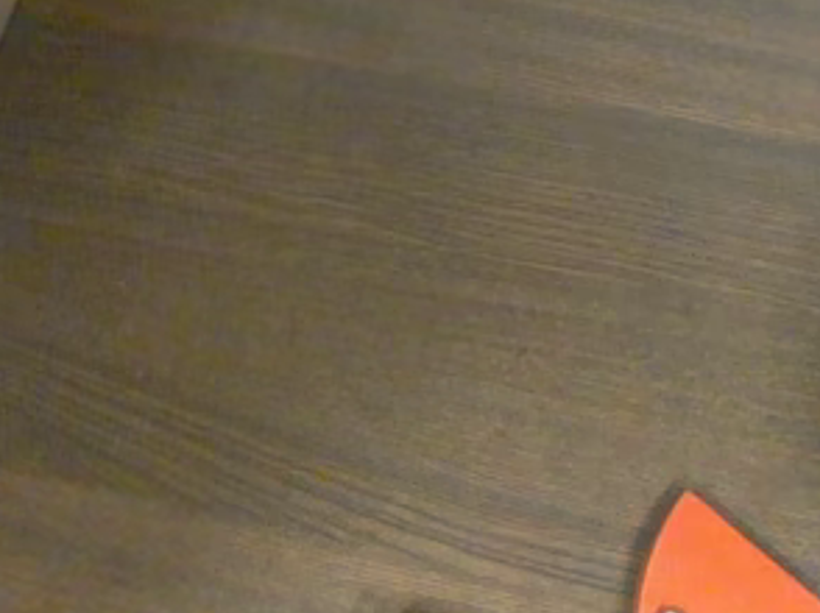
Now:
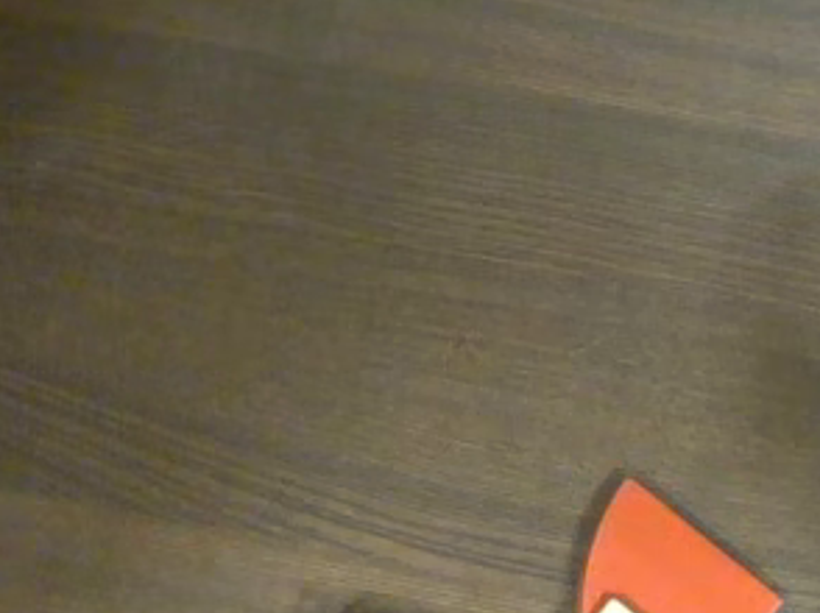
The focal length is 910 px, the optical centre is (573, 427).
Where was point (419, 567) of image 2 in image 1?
[477, 573]
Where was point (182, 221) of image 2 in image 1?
[253, 227]
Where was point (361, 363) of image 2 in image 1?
[424, 370]
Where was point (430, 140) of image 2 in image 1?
[497, 150]
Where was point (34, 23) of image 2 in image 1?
[117, 34]
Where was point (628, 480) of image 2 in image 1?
[687, 493]
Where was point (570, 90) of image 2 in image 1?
[636, 102]
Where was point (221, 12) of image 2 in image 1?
[296, 23]
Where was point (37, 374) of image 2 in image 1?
[111, 374]
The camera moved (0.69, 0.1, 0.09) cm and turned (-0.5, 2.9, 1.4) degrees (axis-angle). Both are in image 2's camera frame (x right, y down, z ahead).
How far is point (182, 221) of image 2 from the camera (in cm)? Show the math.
In image 1: (253, 227)
Lens distortion: small
Without the rotation = (253, 227) rotated by (0.5, -2.9, -1.4) degrees = (195, 223)
Parallax in x = 195 - 182 = 13 px
Pixels from centre = 195 - 573 = -378 px
Depth = (focal length * move right - pixels from centre * move ahead) / parallax = (910 * 0.69 - (-378) * 0.09) / 13 = (627.9 - (-34.02)) / 13 = 661.92 / 13 = 50.9 cm
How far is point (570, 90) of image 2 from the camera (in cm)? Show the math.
In image 1: (636, 102)
Lens distortion: small
Without the rotation = (636, 102) rotated by (0.5, -2.9, -1.4) degrees = (582, 93)
Parallax in x = 582 - 570 = 12 px
Pixels from centre = 582 - 573 = 9 px
Depth = (focal length * move right - pixels from centre * move ahead) / parallax = (910 * 0.69 - 9 * 0.09) / 12 = (627.9 - 0.81) / 12 = 627.09 / 12 = 52.3 cm
